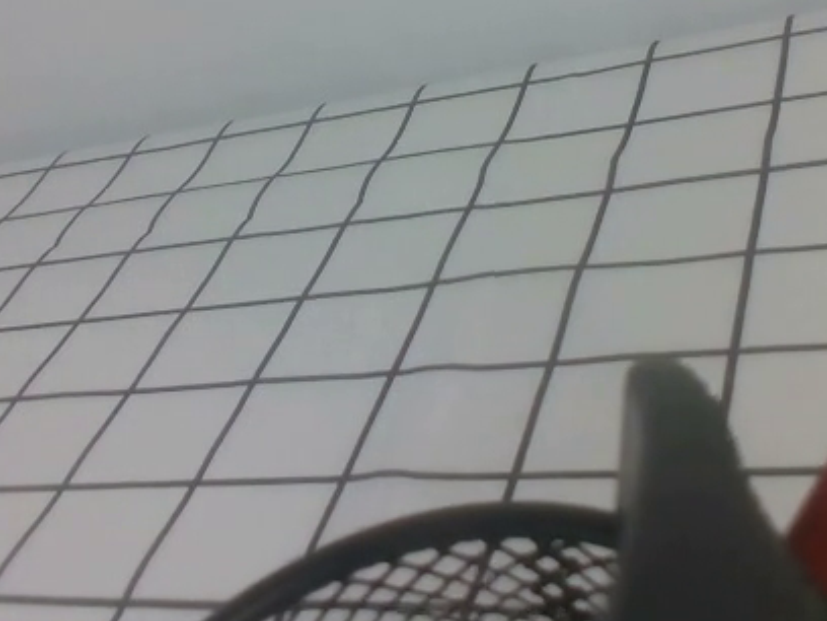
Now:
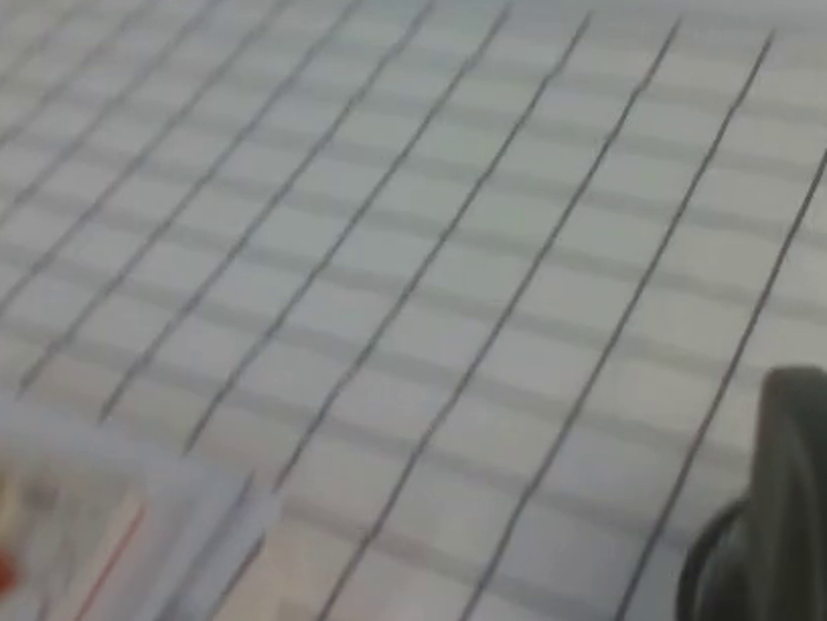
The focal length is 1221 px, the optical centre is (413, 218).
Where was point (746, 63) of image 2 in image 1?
[517, 87]
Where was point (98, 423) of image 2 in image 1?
out of view
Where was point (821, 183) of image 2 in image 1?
[623, 174]
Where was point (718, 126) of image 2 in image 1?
[490, 154]
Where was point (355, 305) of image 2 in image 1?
[21, 475]
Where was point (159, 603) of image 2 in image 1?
out of view
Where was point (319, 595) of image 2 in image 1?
out of view
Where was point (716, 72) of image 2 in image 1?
[484, 105]
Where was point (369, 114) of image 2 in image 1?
[73, 258]
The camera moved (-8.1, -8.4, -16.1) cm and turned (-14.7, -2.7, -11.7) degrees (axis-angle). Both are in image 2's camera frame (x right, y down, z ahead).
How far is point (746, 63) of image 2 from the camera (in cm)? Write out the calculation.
In image 1: (517, 87)
Lens distortion: small
Without the rotation = (517, 87) rotated by (14.7, 2.7, 11.7) degrees = (643, -213)
Shift in y = -213 - 63 = -276 px
Pixels from centre = -213 - 218 = -431 px
Depth = (focal length · move down - pixels from centre · move ahead) / shift = (1221 · (-8.4) - (-431) · (-16.1)) / (-276) = (-10256.4 - 6939.1) / (-276) = -17195.5 / (-276) = 62.3 cm
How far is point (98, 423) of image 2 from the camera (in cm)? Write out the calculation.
In image 1: out of view, so can't triangulate
Depth by eye ≈ 54.0 cm
